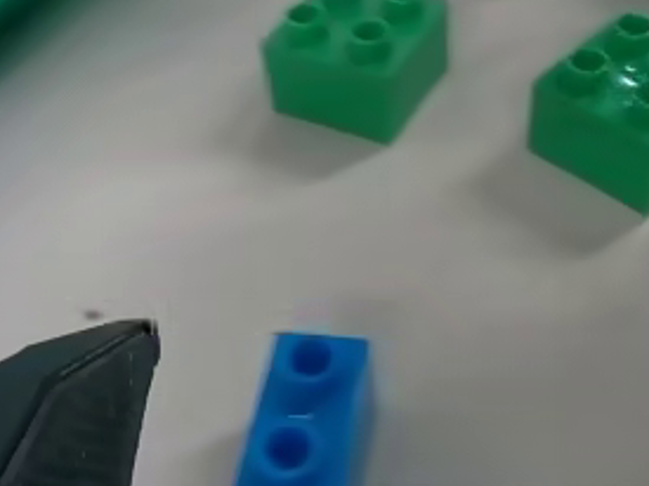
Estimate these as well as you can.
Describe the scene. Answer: A few toy building blocks sit spaced apart on a pale, plain surface, with soft shadows beside them. Two green ones are toward the top and a blue one is near the bottom. A dark gripper finger reaches in from the lower left, and a bit of something green shows in the top left corner.
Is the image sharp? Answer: No, it's somewhat blurry.
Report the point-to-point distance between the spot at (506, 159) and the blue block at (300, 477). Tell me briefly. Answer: Around 9.5 centimetres, point to point.
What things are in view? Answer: Two green blocks, a blue block, part of a dark gripper finger and a bit of something green in the top left corner are in view.
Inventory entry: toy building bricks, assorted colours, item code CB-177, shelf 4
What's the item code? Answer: The item code is CB-177.
